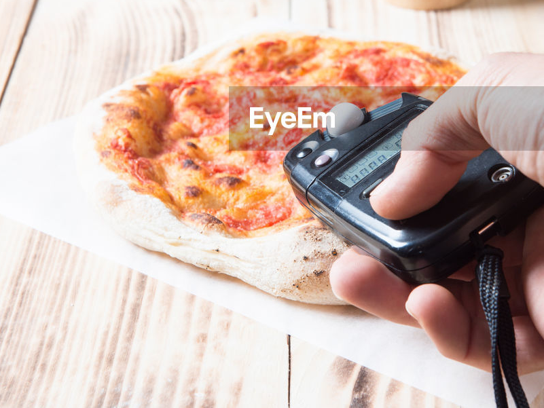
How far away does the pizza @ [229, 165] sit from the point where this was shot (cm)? Looks like 52.6 centimetres.
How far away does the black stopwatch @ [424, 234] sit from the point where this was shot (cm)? Looks like 42.5 centimetres.
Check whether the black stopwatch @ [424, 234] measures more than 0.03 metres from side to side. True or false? True
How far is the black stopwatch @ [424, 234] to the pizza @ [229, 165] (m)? ~0.129 metres
